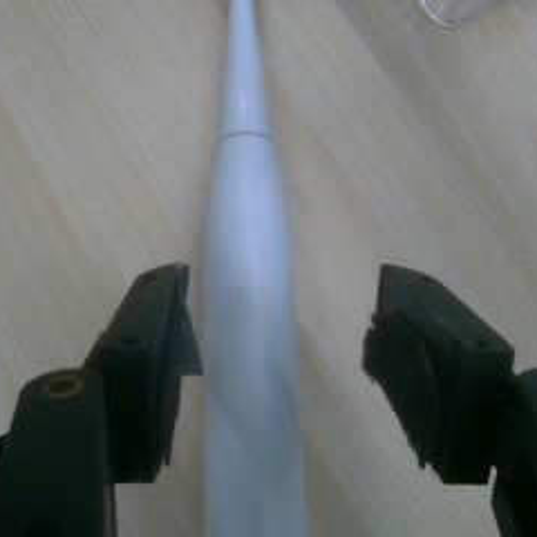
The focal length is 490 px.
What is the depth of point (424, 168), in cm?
15.7
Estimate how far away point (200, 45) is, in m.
0.16
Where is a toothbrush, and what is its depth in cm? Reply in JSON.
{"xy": [256, 506], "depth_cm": 10.6}
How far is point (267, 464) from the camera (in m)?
0.10
